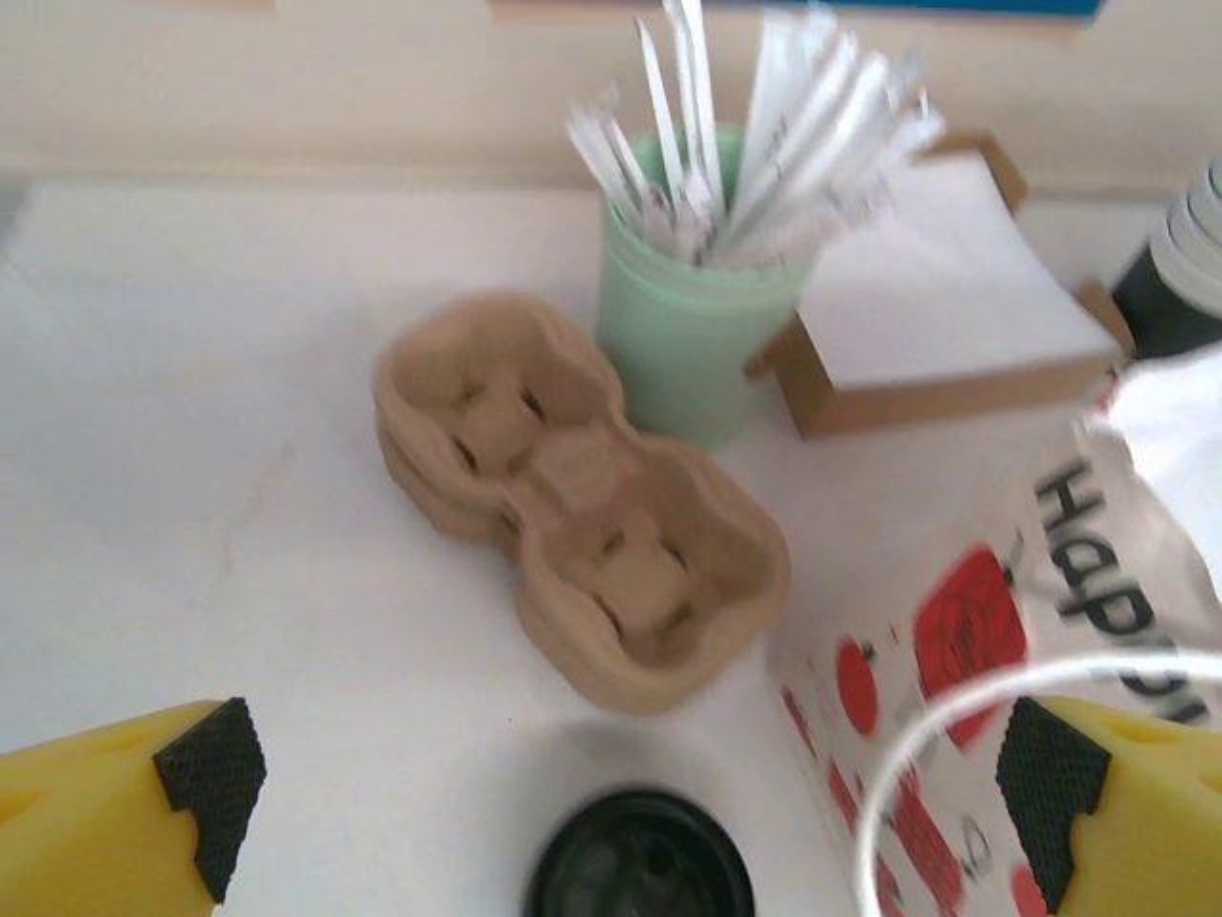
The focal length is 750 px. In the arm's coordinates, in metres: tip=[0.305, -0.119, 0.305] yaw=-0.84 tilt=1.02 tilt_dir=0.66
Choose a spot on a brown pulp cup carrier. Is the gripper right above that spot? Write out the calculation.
Brown pulp cup carrier: pixel (573, 507)
Going straight down, the gripper lands at: (557, 868)
Offset right in the picture ≈ 0.001 m
Offset up in the picture ≈ 0.139 m
Picture right, in the arm's axes = (cos(yaw), sin(yaw)) = (cos(-0.84), sin(-0.84)) = (0.667, -0.745)
Picture up, in the arm's axes = (-sin(yaw), cos(yaw)) = (0.745, 0.667)
Move = offset right × picture right + offset up × picture up = 0.001 × (0.667, -0.745) + 0.139 × (0.745, 0.667) = (0.104, 0.092) m
Target = tip + move = (0.305, -0.119) + (0.104, 0.092) = (0.409, -0.027) m
Length of the move = √(0.104² + 0.092²) = 0.139 m
Lined up (within 0.02 m)? 0.139 ≥ 0.02, so no
